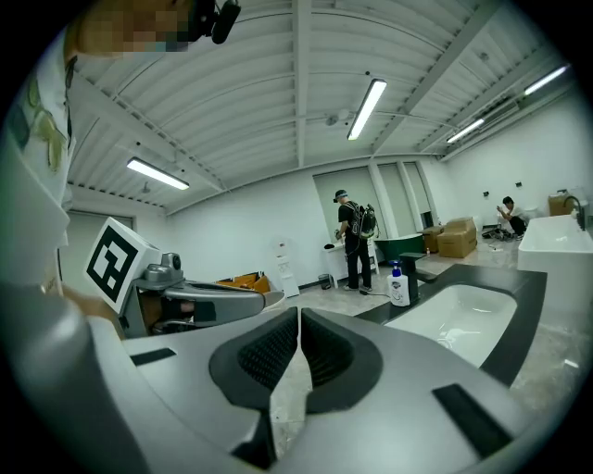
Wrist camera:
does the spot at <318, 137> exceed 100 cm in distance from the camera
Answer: Yes.
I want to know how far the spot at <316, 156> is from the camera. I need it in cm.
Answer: Its depth is about 318.9 cm.
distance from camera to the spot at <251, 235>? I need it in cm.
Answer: 326.2 cm, roughly.
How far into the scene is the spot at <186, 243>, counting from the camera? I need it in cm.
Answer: 326.0 cm from the camera.
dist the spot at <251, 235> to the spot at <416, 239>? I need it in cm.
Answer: Roughly 391.4 cm in a straight line.
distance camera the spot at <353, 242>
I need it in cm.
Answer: Its depth is about 225.2 cm.
